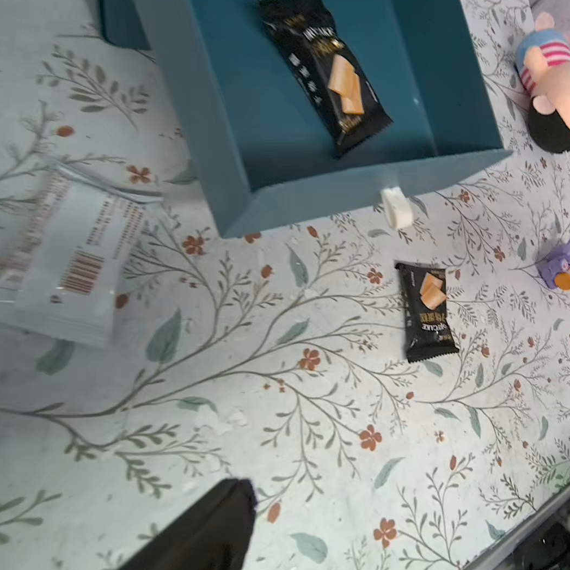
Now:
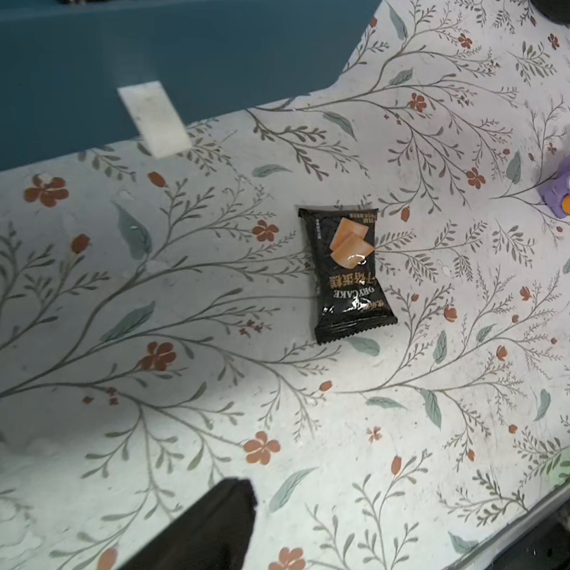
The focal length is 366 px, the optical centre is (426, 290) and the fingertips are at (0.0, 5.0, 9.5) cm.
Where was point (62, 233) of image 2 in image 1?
[256, 263]
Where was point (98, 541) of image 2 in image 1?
[269, 496]
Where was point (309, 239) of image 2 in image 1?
[403, 285]
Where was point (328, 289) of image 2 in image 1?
[418, 323]
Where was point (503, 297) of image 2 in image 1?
[517, 343]
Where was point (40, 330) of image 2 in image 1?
[240, 331]
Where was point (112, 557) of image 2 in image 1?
[277, 510]
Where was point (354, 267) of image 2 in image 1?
[434, 308]
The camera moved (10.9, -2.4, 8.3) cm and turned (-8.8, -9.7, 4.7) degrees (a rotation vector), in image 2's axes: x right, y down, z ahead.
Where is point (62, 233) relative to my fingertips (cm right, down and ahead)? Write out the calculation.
Match in image 1: (256, 263)
Lens distortion: small
Without the rotation = (256, 263) rotated by (8.8, 9.7, -4.7) degrees = (320, 220)
Parallax in x = 320 - 62 = 258 px
Pixels from centre = 320 - 426 = -106 px
Depth = (focal length * move right - pixels from centre * move ahead) / parallax = (366 * 10.9 - (-106) * 8.3) / 258 = (3989.4 - (-879.8)) / 258 = 4869.2 / 258 = 18.9 cm
Right of the camera = (x - centre x) * depth / focal length = (62 - 426) * 18.9 / 366 = -18.8 cm
Down from the camera = (y - centre y) * depth / focal length = (233 - 290) * 18.9 / 366 = -2.9 cm
From the fingertips = (right, down, depth) - fingertips = (-18.8, -2.9, 18.9) - (0.0, 5.0, 9.5) = (-18.8, -7.9, 9.4) cm
Would the fingertips close on that exact spot? no
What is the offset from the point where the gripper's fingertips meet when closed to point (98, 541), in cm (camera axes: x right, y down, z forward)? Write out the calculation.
Match in image 1: (269, 496)
Lens distortion: small
Without the rotation = (269, 496) rotated by (8.8, 9.7, -4.7) degrees = (359, 428)
Parallax in x = 359 - 98 = 261 px
Pixels from centre = 359 - 426 = -67 px
Depth = (focal length * move right - pixels from centre * move ahead) / parallax = (366 * 10.9 - (-67) * 8.3) / 261 = (3989.4 - (-556.1)) / 261 = 4545.5 / 261 = 17.4 cm
Right of the camera ≈ -15.6 cm
Down from the camera ≈ 11.3 cm
From the fingertips = (right, down, depth) - fingertips = (-15.6, 11.3, 17.4) - (0.0, 5.0, 9.5) = (-15.6, 6.3, 7.9) cm
Would the fingertips close on that exact spot? no
